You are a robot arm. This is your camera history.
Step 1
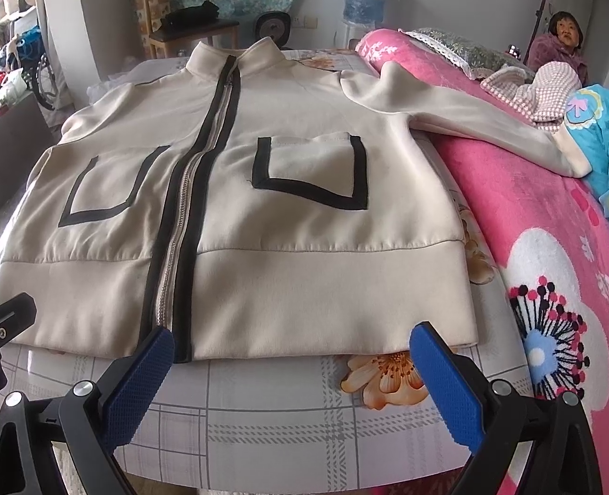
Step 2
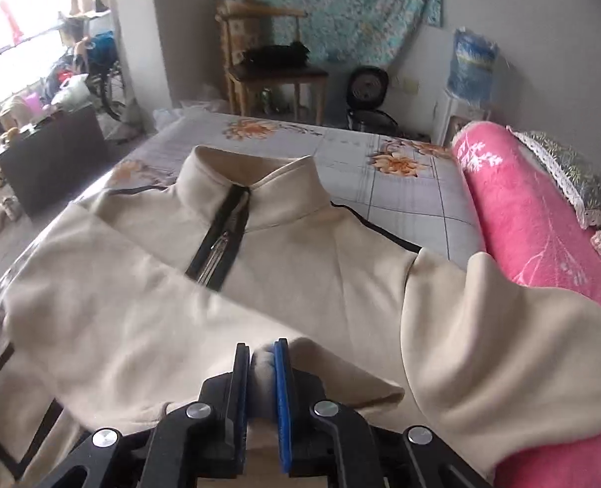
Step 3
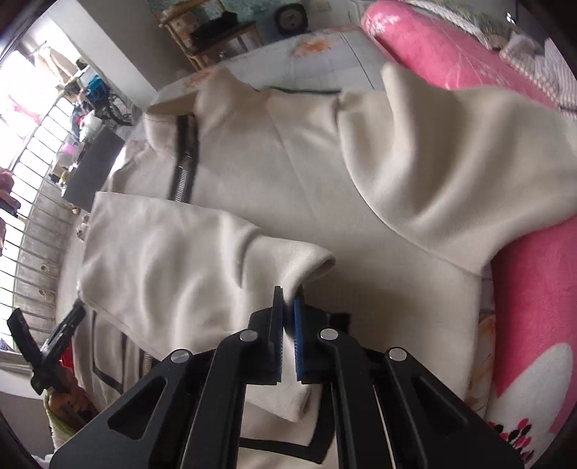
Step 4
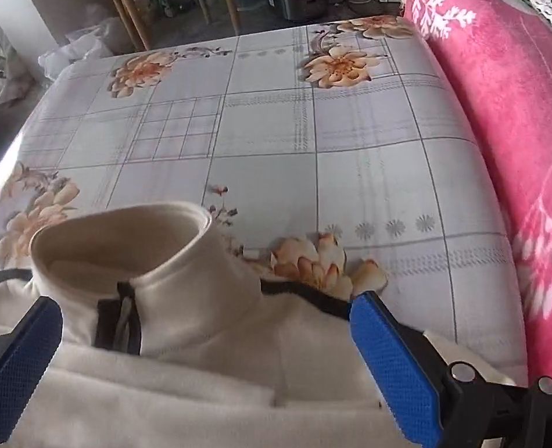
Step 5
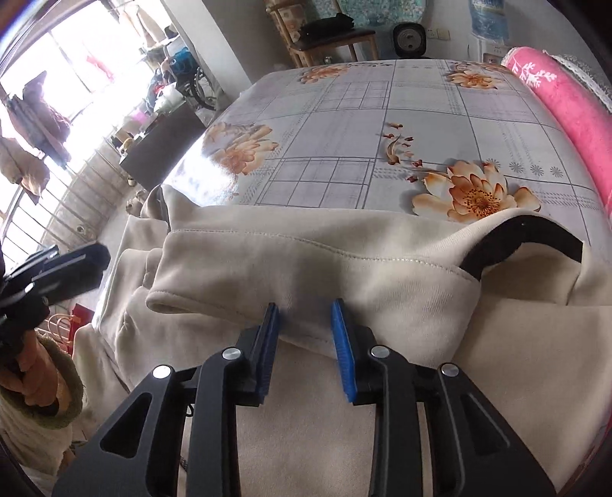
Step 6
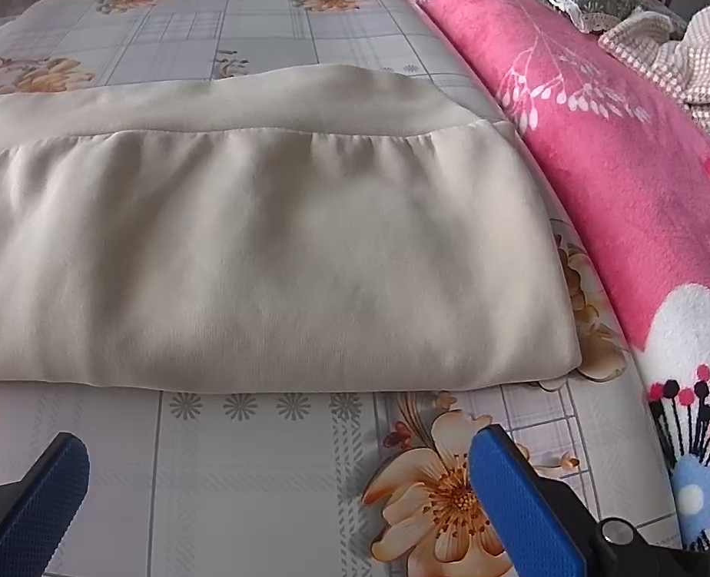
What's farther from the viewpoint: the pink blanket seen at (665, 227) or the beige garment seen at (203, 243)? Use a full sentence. As for the pink blanket seen at (665, 227) and the beige garment seen at (203, 243), the farther away is the pink blanket.
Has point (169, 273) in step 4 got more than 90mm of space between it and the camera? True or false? True.
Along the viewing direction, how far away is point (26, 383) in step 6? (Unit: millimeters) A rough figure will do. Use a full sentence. Point (26, 383) in step 6 has a depth from the camera of 190mm.
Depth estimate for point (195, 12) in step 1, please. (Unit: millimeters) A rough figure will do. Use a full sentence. The camera sees point (195, 12) in step 1 at a depth of 1038mm.
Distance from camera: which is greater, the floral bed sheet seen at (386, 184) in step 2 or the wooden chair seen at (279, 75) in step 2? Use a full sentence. Comparing how far the floral bed sheet seen at (386, 184) in step 2 and the wooden chair seen at (279, 75) in step 2 are from the camera, the farther is the wooden chair.
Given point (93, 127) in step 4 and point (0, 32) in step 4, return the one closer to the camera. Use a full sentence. Point (93, 127) in step 4 and point (0, 32) in step 4 differ in depth, and the closer of them is point (93, 127) in step 4.
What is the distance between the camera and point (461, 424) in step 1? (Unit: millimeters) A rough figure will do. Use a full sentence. Seen from the camera, point (461, 424) in step 1 lies at a depth of 64mm.
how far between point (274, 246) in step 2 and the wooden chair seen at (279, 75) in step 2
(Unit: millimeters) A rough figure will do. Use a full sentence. The 3D distance between point (274, 246) in step 2 and the wooden chair seen at (279, 75) in step 2 comes to 1124mm.
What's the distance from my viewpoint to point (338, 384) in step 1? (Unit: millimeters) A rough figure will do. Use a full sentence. Judging by eye, point (338, 384) in step 1 is 188mm from the camera.
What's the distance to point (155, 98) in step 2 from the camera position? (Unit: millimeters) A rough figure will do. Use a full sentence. In camera coordinates, point (155, 98) in step 2 has a depth of 1509mm.
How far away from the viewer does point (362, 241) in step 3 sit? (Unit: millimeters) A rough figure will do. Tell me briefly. Measured from the camera, point (362, 241) in step 3 is 150mm away.
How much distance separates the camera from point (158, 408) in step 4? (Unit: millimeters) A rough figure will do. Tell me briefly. Point (158, 408) in step 4 is at a depth of 191mm.
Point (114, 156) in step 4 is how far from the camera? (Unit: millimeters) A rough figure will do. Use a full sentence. The picture puts point (114, 156) in step 4 at a depth of 360mm.
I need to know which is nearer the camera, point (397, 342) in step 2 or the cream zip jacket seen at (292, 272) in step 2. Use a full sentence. Out of point (397, 342) in step 2 and the cream zip jacket seen at (292, 272) in step 2, closest to the camera is point (397, 342) in step 2.
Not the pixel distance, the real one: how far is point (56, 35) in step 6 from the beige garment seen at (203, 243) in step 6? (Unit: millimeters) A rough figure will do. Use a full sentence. The direct distance between point (56, 35) in step 6 and the beige garment seen at (203, 243) in step 6 works out to 468mm.
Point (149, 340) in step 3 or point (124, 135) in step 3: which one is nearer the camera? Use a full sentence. From the camera's viewpoint, the closer of point (149, 340) in step 3 and point (124, 135) in step 3 is point (149, 340) in step 3.
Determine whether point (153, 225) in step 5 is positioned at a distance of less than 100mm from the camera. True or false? False.
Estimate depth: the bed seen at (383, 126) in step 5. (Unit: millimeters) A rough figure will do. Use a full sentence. The camera is separated from the bed seen at (383, 126) in step 5 by 213mm.
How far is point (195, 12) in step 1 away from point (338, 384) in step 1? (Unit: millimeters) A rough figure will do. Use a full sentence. A straight line from point (195, 12) in step 1 to point (338, 384) in step 1 would be 1650mm long.
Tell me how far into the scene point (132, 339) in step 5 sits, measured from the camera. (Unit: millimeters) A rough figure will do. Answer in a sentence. The camera's distance to point (132, 339) in step 5 comes out to 161mm.
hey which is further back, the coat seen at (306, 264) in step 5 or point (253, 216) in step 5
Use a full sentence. As for the coat seen at (306, 264) in step 5 and point (253, 216) in step 5, the farther away is point (253, 216) in step 5.
